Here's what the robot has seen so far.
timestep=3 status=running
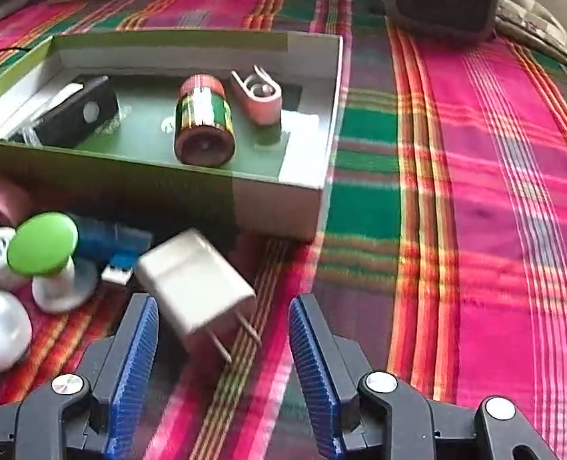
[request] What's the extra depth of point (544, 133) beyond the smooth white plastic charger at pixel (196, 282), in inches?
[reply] 4.2 inches.
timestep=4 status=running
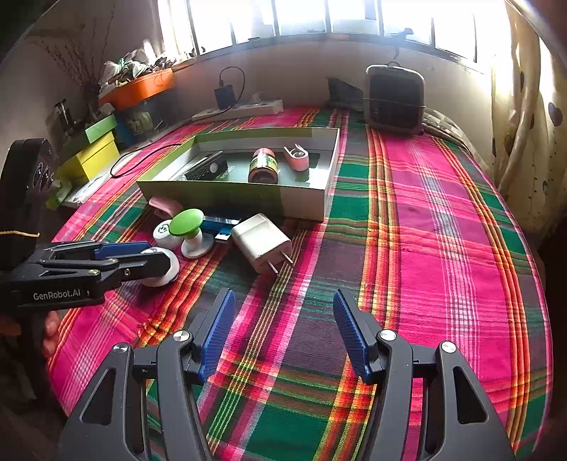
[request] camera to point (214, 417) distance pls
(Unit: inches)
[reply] 3.6 inches.
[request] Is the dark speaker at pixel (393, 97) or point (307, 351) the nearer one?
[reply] Point (307, 351).
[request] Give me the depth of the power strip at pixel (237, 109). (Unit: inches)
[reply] 19.1 inches.
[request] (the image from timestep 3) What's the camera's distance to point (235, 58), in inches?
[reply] 10.8 inches.
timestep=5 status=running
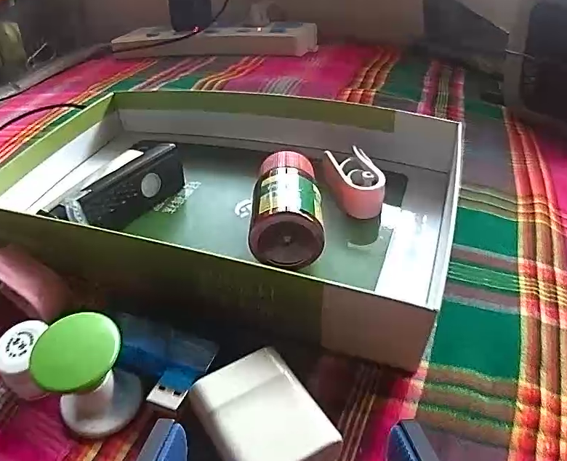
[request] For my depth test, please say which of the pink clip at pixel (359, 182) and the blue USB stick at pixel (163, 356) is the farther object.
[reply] The pink clip.
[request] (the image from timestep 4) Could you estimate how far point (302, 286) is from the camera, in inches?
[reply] 6.0 inches.
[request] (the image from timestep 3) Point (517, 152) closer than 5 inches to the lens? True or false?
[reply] False.
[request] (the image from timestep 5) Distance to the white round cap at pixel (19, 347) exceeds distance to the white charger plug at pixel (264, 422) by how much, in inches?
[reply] 1.0 inches.
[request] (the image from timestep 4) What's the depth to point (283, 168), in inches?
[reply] 10.4 inches.
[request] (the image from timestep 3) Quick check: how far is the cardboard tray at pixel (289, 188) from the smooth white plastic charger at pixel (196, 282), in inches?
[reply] 2.1 inches.
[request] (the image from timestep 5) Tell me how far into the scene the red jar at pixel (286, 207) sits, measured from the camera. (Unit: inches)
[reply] 7.1 inches.
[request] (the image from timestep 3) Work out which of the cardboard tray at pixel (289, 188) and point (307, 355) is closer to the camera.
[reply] Point (307, 355).
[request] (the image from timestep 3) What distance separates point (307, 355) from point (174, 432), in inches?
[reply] 2.8 inches.
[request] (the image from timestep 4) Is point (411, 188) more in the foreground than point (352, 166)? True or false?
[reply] True.
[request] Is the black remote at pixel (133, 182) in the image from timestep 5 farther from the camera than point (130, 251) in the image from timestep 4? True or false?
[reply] True.
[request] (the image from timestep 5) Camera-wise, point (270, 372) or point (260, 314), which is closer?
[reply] Point (270, 372).
